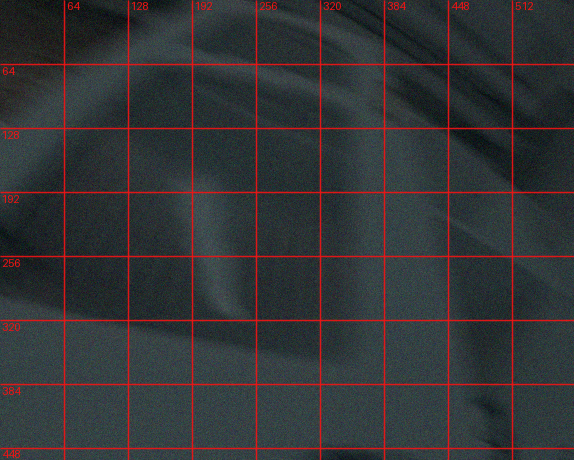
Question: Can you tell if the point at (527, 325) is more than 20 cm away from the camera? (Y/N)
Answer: Y

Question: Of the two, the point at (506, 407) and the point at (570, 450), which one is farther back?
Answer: the point at (506, 407)

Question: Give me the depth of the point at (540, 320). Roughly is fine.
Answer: 43 cm

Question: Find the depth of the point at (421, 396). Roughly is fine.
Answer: 11 cm

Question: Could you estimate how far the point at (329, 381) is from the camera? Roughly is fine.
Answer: 12 cm

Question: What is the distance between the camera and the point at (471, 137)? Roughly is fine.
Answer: 127 cm

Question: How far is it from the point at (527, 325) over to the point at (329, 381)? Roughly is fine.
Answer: 53 cm

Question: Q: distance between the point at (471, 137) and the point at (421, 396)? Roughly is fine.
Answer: 145 cm

